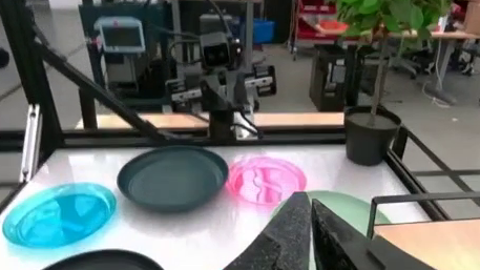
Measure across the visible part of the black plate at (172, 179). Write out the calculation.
Physical size ≈ 19.2 cm
Edges: (117, 179), (226, 179)
Size in the image = 226 - 117 = 109 px
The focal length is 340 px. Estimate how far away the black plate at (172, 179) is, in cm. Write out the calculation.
Depth = focal length · physical size / size in the image = 340 · 19.2 / 109 = 59.9 cm
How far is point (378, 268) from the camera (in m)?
0.060
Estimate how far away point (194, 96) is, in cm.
56.7
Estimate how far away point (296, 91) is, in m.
3.576
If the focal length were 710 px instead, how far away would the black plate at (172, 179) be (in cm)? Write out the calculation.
Depth = focal length · physical size / size in the image = 710 · 19.2 / 109 = 125.1 cm
